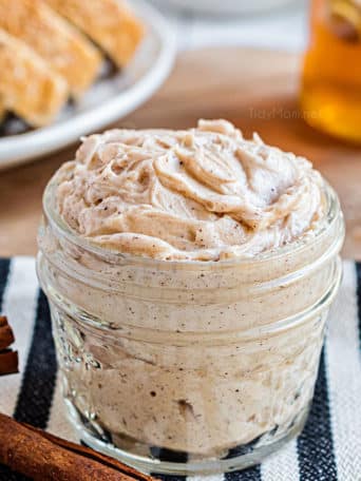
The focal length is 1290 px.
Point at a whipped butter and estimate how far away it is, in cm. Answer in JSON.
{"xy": [187, 291], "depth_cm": 27.4}
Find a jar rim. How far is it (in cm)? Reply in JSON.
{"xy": [205, 264], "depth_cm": 27.1}
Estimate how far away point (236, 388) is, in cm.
29.1
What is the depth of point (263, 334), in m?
0.284
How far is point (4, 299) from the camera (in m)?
0.360
